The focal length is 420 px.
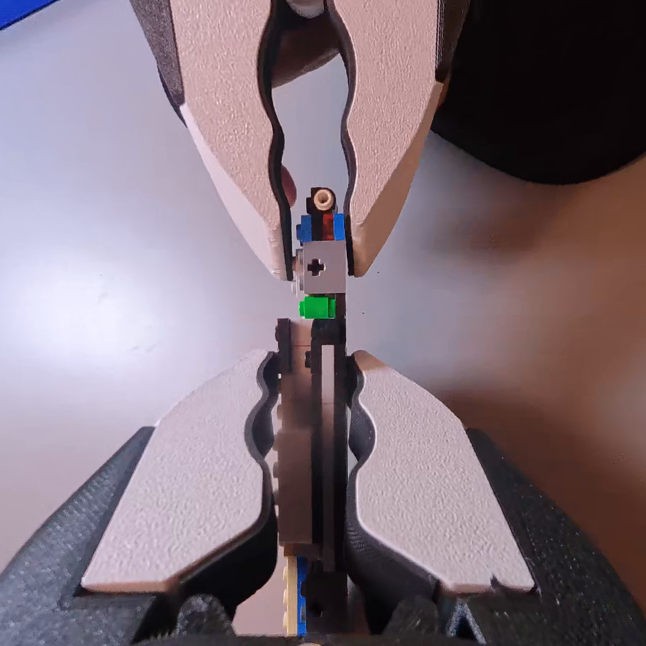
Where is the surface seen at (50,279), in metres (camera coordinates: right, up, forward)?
(-0.172, 0.025, 0.265)

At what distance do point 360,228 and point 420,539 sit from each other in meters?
0.09

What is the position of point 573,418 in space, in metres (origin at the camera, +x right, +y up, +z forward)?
(0.104, -0.041, 0.172)

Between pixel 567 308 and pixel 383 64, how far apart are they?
126mm

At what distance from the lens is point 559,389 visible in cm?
17.6

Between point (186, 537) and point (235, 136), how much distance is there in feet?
0.35

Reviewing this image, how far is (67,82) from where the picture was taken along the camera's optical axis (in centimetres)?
30.5

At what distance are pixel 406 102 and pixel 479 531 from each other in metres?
0.11

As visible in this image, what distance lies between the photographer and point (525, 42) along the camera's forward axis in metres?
0.20

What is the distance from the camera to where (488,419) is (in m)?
0.18

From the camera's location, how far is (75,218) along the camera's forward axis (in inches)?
10.73

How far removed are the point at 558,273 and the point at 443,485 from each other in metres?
0.15

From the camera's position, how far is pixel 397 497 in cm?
7.4

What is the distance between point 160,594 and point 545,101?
0.23 metres

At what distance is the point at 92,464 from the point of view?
0.22 m

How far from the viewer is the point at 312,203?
0.444ft

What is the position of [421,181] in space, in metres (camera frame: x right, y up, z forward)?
(0.048, 0.067, 0.219)

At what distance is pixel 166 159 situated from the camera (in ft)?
0.87
